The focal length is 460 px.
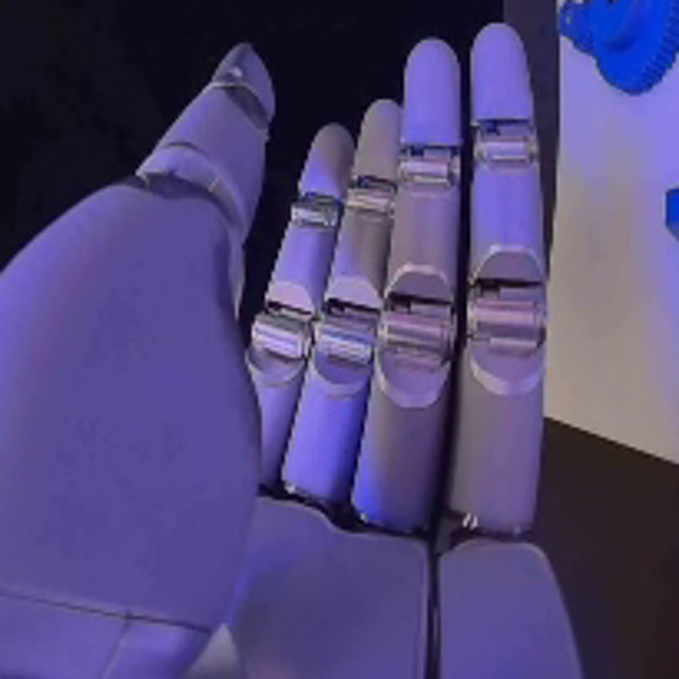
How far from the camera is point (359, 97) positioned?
512 mm

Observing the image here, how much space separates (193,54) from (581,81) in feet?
1.513

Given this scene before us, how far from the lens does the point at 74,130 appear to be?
497mm

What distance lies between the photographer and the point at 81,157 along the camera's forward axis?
0.499m

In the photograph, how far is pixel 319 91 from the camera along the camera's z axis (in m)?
0.509

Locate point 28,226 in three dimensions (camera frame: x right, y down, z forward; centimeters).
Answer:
(-41.9, -11.3, 50.1)

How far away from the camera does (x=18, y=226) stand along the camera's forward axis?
1.633 feet

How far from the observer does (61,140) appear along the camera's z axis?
49.8 cm

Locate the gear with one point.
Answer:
(640, 1)

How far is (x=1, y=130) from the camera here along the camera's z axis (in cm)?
49.4

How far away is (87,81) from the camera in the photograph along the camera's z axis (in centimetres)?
49.7

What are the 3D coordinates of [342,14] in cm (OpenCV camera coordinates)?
(2.1, -31.9, 50.8)

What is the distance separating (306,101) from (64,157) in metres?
0.332
